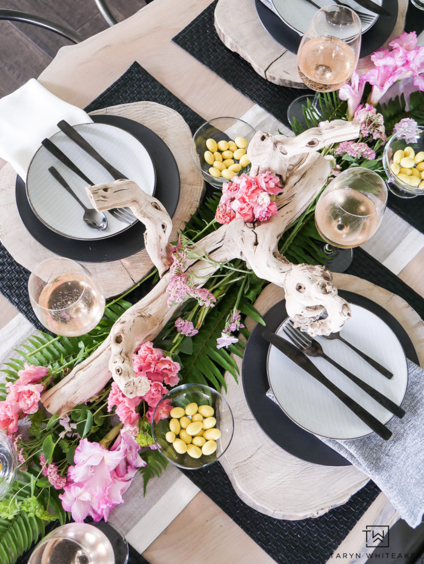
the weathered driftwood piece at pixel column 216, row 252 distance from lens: 42 in
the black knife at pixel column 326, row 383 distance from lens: 42 in
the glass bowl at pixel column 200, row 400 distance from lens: 41 in
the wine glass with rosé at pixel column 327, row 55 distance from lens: 47 in
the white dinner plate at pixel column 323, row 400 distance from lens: 42 in
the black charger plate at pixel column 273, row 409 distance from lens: 43 in
